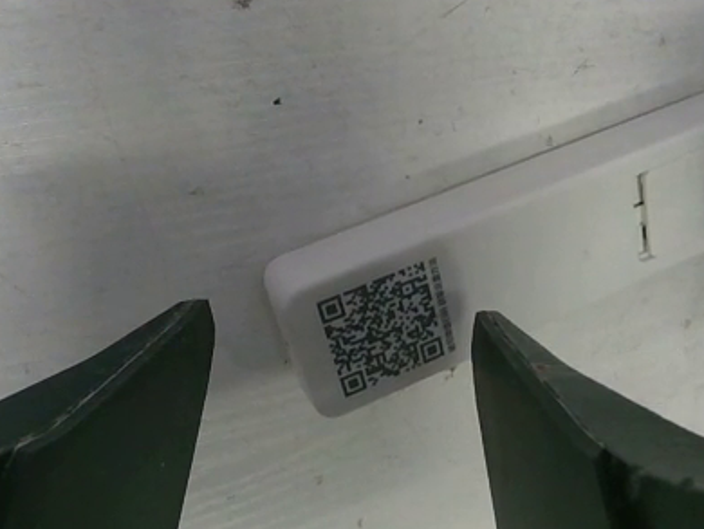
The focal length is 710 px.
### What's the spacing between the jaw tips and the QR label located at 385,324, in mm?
12

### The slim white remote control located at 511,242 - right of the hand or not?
yes

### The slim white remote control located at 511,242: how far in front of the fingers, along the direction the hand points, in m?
0.021

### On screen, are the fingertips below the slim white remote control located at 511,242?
yes

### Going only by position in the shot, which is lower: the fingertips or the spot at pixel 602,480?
the spot at pixel 602,480

